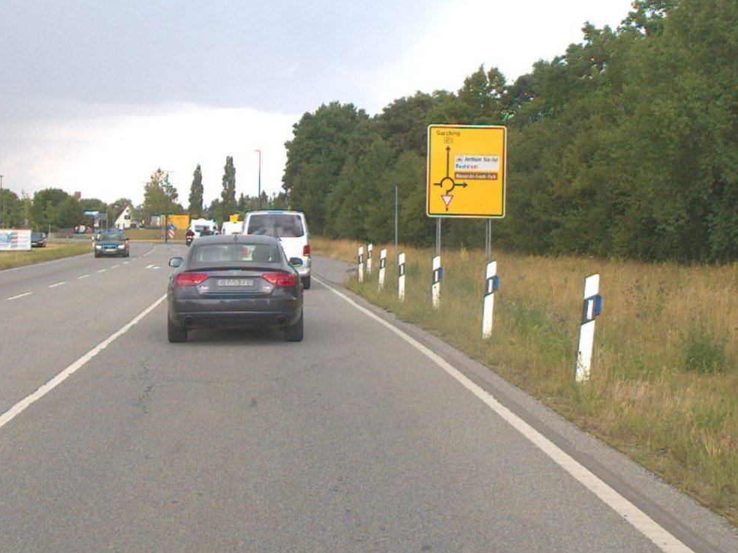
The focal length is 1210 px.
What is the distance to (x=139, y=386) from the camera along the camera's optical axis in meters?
11.7

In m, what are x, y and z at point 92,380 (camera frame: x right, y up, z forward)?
(-2.78, -1.00, 12.15)

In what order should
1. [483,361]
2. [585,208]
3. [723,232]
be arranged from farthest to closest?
1. [585,208]
2. [723,232]
3. [483,361]

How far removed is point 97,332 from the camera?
59.2 feet

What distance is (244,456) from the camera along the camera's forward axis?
8180 millimetres

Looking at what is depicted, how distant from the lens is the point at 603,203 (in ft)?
146

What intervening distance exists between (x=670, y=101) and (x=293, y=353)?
2118 centimetres

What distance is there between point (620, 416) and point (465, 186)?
31229mm

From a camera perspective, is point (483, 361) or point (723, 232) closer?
point (483, 361)

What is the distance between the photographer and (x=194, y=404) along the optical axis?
1054cm

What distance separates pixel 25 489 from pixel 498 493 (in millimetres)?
2751

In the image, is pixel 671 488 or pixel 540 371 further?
pixel 540 371

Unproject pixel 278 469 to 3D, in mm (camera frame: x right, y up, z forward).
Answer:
(-577, -1163, 7703)

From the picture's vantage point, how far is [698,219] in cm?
3779

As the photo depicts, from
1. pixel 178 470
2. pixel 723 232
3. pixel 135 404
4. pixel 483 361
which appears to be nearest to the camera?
pixel 178 470

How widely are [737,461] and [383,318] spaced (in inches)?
506

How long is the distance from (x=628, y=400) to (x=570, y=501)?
3789mm

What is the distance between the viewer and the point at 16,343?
53.4ft

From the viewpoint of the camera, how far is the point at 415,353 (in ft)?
48.5

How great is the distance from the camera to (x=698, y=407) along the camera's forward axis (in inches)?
398

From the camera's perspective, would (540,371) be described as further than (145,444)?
Yes

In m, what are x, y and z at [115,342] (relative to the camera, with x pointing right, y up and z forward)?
(-3.39, -0.85, 16.16)

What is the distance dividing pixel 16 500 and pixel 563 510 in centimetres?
309
